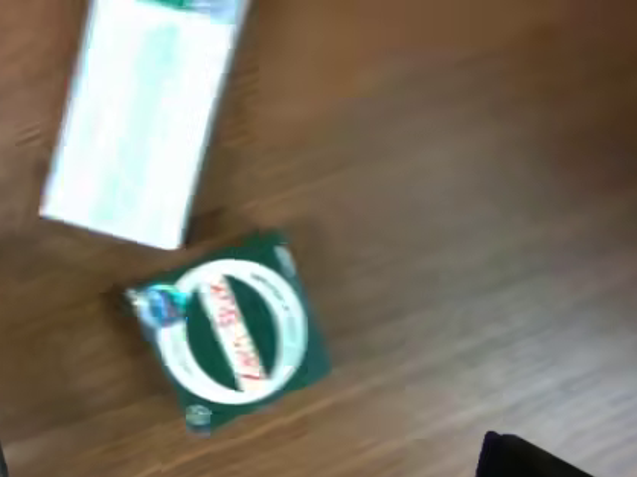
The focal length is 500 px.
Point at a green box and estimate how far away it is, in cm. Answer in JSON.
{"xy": [223, 310], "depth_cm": 19.1}
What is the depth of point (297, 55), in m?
0.210
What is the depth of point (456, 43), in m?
0.218
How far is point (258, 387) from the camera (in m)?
0.194
